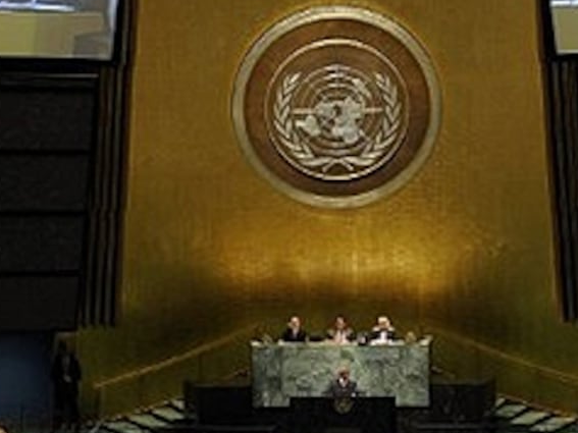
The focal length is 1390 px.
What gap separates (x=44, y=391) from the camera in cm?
2410

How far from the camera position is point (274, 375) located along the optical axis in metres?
21.3

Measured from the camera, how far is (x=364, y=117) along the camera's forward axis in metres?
24.2

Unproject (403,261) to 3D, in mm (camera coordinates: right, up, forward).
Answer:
(1992, -783, 24143)

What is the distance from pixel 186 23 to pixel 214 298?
4.74 m

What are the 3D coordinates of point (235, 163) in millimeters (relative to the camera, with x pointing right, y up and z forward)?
(-921, 922, 24112)

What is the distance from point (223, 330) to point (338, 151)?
146 inches

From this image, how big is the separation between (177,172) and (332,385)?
5.53m

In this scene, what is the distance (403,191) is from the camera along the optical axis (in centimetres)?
2413

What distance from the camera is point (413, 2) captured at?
78.7 ft

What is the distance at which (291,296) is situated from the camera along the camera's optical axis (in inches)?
953

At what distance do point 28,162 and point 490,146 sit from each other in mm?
7870

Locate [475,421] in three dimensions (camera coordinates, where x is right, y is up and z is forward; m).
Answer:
(2.88, -3.17, 21.38)

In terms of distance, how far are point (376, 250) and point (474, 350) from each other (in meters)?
2.43

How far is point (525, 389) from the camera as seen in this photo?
23.4 m

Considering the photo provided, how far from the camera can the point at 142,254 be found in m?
23.5

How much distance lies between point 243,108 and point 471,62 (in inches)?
158

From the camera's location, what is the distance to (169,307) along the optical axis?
77.8 ft
